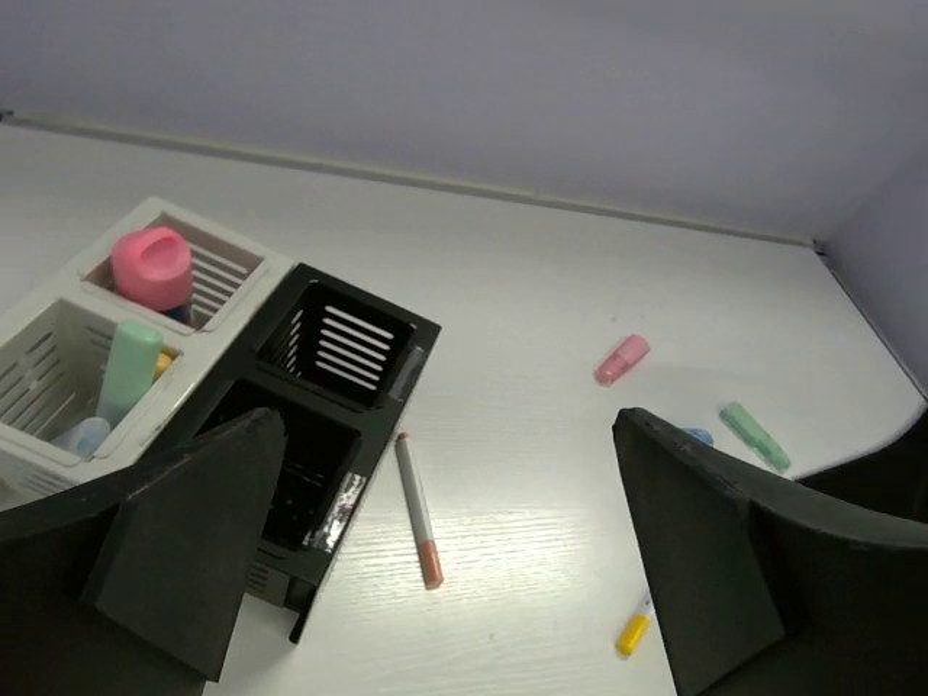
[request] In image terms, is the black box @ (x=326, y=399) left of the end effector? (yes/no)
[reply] yes
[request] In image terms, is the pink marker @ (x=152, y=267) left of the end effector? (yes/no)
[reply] yes
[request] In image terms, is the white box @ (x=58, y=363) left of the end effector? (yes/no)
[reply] yes
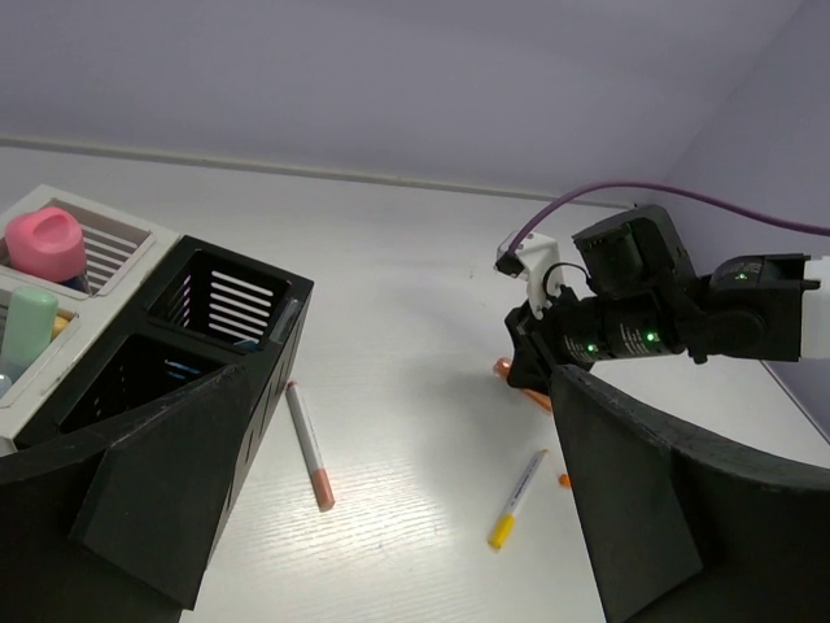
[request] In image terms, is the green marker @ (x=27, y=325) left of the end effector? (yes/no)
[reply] yes
